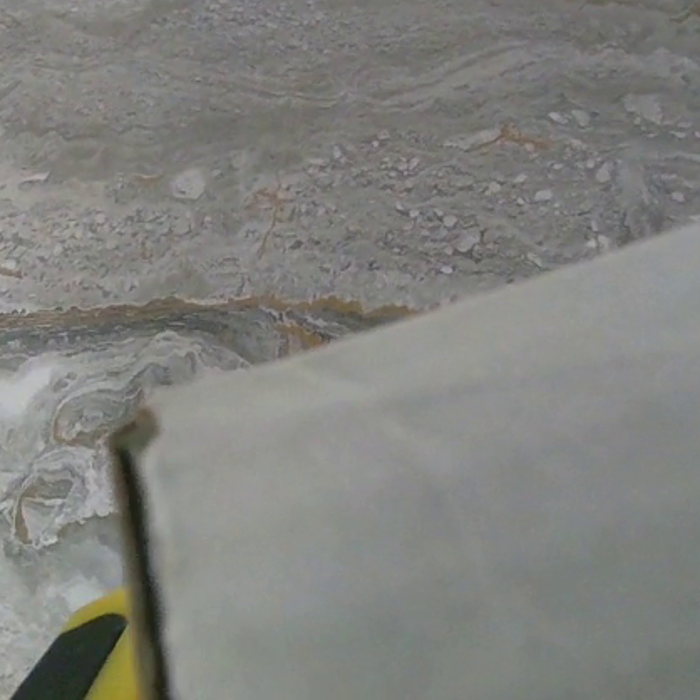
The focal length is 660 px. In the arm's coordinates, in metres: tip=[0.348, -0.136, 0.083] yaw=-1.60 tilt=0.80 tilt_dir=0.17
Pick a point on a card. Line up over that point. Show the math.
Card: at (508, 499)
Spot straight below the gripper: (398, 539)
Offset right in the image ≈ 0.026 m
Offset up in the image ≈ 0.008 m
Image right, in the arm's axes = (cos(yaw), sin(yaw)) = (cos(-1.60), sin(-1.60)) = (-0.029, -1.000)
Image up, in the arm's axes = (-sin(yaw), cos(yaw)) = (1.000, -0.029)
Move = offset right * image right + offset up * image up = 0.026 * (-0.029, -1.000) + 0.008 * (1.000, -0.029) = (0.007, -0.026) m
Target = tip + move = (0.348, -0.136) + (0.007, -0.026) = (0.355, -0.162) m
Length of the move = sqrt(0.007^2 + (-0.026)^2) = 0.027 m
Lined up already (within 0.02 m)? 0.027 >= 0.02, so no
